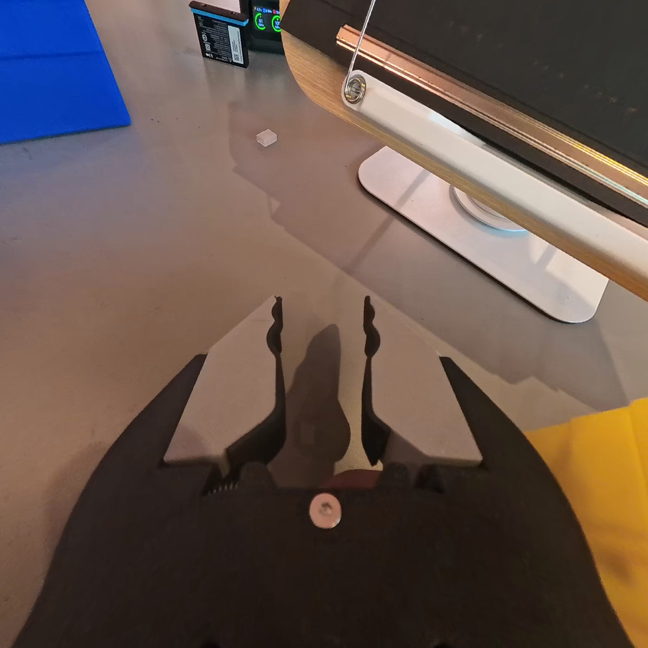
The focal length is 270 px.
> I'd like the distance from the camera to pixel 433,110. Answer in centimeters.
13.4cm
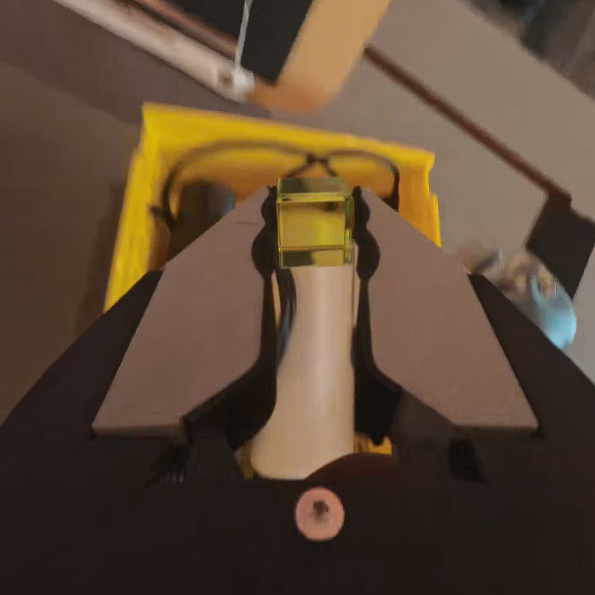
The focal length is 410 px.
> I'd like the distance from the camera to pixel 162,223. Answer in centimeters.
32.0cm
